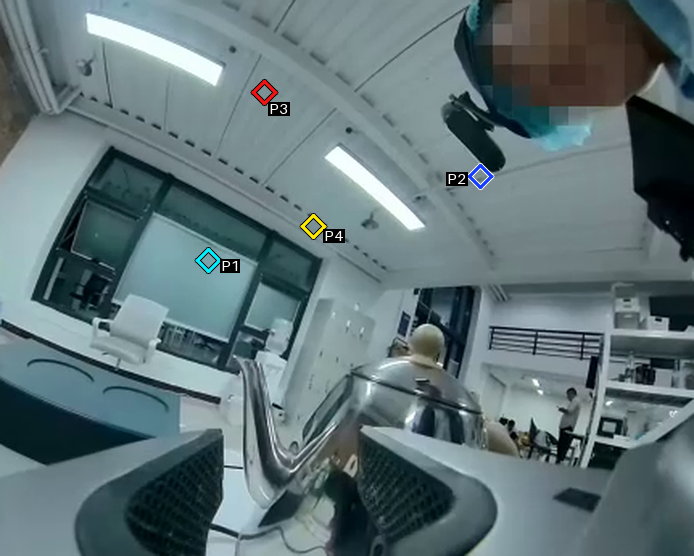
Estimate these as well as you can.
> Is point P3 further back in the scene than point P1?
Nope
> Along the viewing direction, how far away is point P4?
About 12.1ft
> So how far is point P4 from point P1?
About 5.3ft
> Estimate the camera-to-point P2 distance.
About 7.0ft
